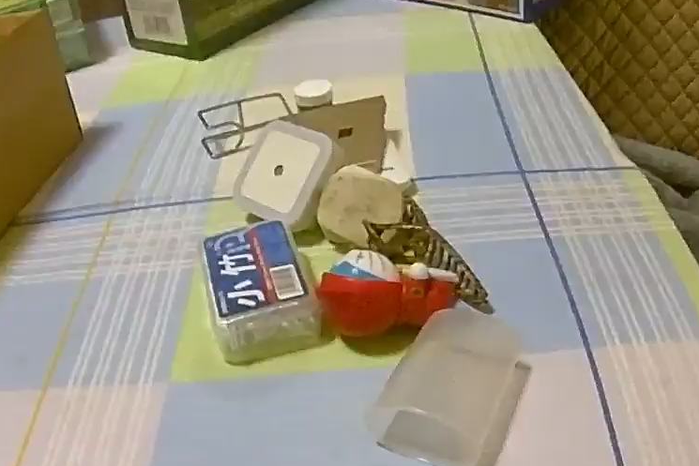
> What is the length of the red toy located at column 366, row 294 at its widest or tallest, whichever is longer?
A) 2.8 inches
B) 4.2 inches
A
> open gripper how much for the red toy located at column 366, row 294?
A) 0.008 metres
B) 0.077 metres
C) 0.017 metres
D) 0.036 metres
D
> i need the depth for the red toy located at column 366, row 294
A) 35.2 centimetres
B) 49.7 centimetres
A
